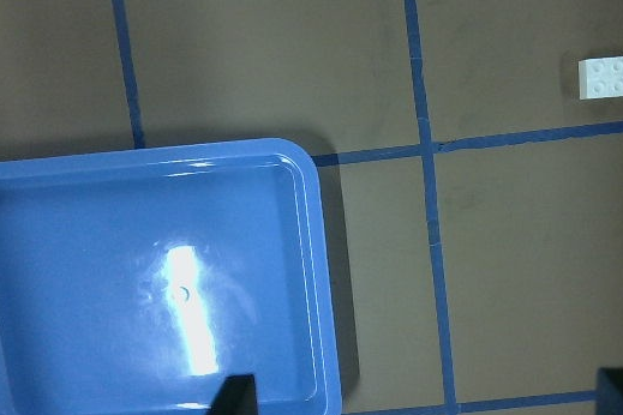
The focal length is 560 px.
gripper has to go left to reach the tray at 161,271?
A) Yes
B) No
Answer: A
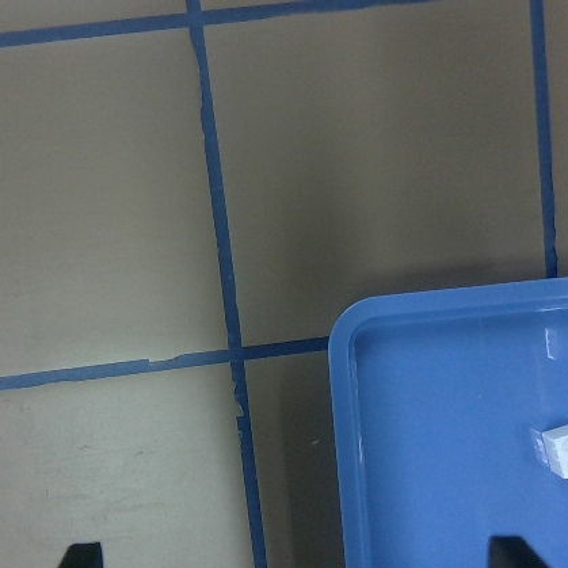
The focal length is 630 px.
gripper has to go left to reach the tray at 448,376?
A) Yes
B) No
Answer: B
